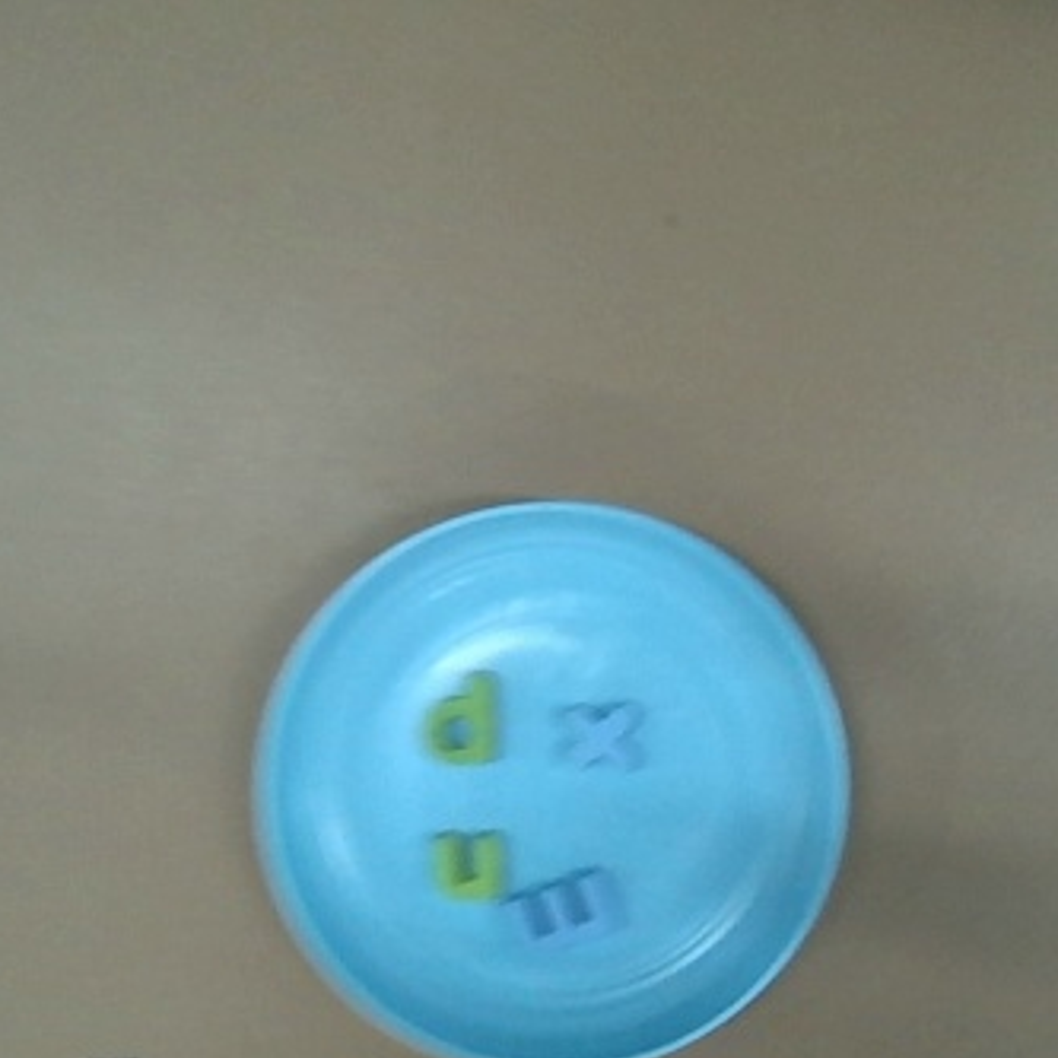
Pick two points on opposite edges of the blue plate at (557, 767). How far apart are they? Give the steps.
True size ≈ 20.2 cm
Edges: (255, 789), (846, 789)
Size in pixels = 846 - 255 = 591 px
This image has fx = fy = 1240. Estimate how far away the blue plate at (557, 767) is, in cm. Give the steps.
Distance = focal length * true size / size in pixels = 1240 * 20.2 / 591 = 42.4 cm
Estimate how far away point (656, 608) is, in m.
0.433
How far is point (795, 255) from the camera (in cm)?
42.9
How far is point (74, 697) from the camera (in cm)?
44.2
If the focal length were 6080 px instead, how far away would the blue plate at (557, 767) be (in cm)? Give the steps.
Distance = focal length * true size / size in pixels = 6080 * 20.2 / 591 = 207.8 cm
